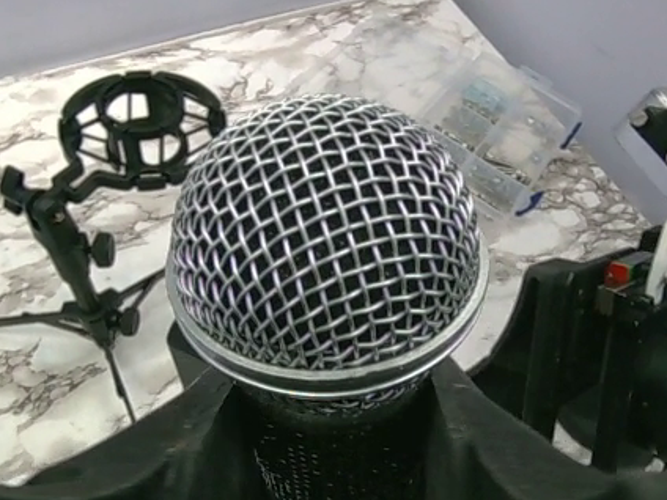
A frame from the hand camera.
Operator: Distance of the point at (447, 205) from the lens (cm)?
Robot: 9.1 centimetres.
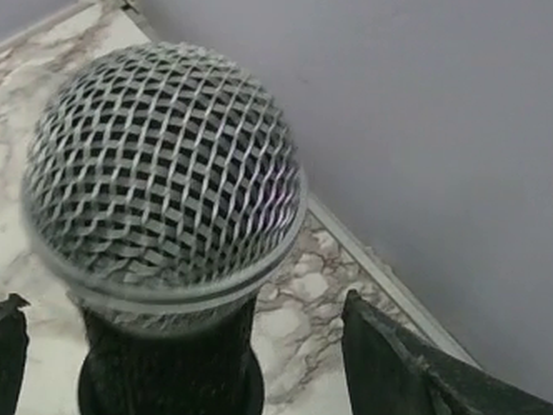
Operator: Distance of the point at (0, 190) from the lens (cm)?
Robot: 55.1 centimetres.
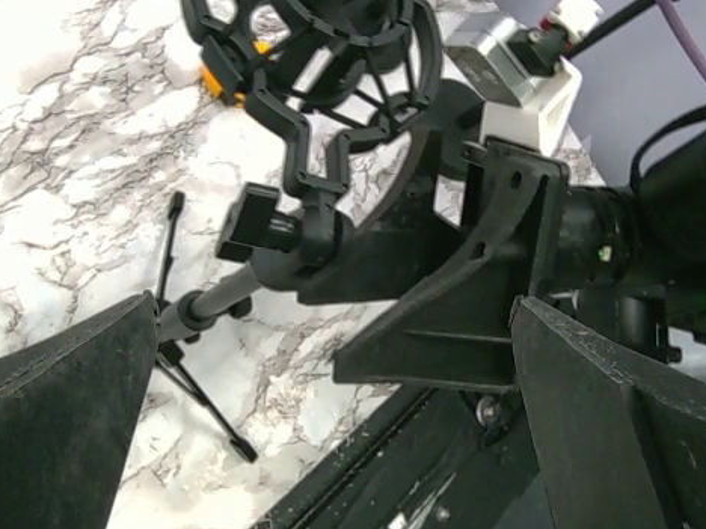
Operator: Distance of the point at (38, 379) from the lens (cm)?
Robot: 9.6 centimetres.
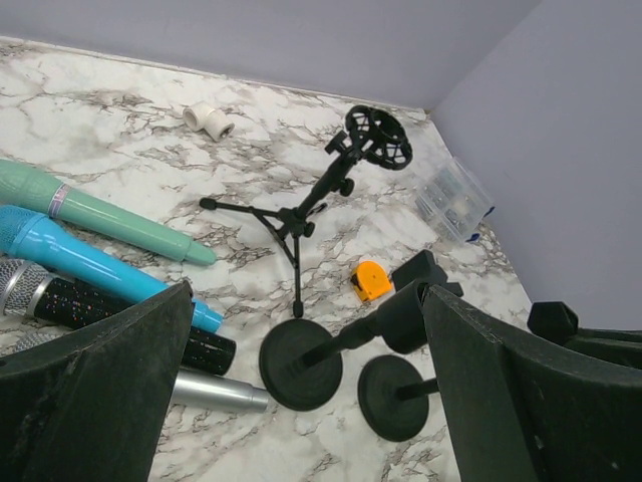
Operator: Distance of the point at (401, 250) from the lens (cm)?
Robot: 68.0 centimetres.
